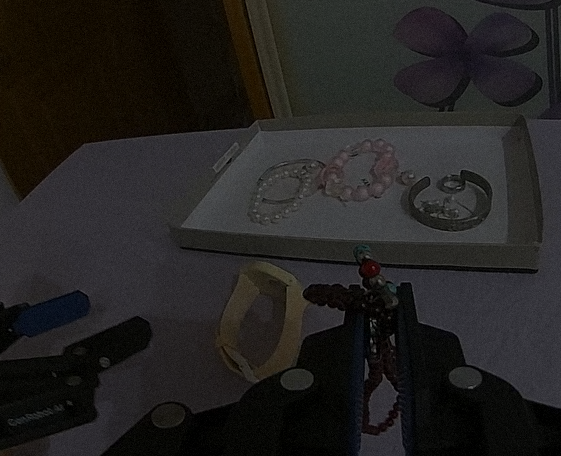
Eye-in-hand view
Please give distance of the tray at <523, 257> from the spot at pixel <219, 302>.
217 mm
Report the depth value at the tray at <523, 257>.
234 mm
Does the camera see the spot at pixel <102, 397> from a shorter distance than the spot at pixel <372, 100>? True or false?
True
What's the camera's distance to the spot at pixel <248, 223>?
376 mm
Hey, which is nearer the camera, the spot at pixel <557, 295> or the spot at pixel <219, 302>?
The spot at pixel <557, 295>
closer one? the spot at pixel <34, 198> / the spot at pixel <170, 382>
The spot at pixel <170, 382>
